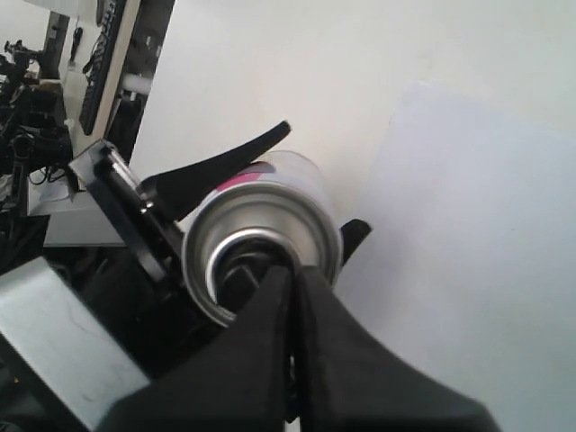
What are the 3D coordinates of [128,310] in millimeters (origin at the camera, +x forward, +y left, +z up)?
(196, 70, -49)

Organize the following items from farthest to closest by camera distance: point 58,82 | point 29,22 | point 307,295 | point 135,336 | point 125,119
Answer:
point 29,22
point 58,82
point 125,119
point 135,336
point 307,295

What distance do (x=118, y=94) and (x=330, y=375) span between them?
136.1 cm

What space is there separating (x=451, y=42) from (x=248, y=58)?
280mm

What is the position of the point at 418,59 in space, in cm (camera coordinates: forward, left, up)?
(31.3, -9.2, 9.7)

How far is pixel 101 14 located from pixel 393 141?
136.7 centimetres

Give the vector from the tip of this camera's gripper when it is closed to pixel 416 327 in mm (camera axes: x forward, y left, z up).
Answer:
(162, -80, -48)

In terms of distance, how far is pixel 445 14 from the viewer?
0.987 ft

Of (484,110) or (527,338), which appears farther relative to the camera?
(484,110)

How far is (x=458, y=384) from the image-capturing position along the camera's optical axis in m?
0.25

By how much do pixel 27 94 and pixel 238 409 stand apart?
5.736ft

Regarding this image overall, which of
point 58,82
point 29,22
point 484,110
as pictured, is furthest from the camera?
point 29,22

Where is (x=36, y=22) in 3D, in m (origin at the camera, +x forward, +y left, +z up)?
(2.444, 1.370, 0.964)

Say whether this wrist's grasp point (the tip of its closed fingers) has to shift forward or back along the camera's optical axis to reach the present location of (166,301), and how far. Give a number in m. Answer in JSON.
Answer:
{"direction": "forward", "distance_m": 0.082}

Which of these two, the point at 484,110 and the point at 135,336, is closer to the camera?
the point at 135,336

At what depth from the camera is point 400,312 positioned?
29.4 centimetres

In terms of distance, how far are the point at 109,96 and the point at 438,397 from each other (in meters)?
1.35

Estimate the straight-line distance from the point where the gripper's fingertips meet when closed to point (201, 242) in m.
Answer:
0.06

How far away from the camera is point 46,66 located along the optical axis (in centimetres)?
219.7

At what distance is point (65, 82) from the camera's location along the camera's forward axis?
183.8 cm

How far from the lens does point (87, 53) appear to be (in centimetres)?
148.7

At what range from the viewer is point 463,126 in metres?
0.28

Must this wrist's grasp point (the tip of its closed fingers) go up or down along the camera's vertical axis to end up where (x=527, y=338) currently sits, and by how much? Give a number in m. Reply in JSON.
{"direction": "down", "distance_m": 0.037}

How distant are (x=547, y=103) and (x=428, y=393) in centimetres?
22.6

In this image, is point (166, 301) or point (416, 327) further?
point (416, 327)

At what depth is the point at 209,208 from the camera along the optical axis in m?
0.16

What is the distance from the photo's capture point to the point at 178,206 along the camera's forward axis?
21.0 cm
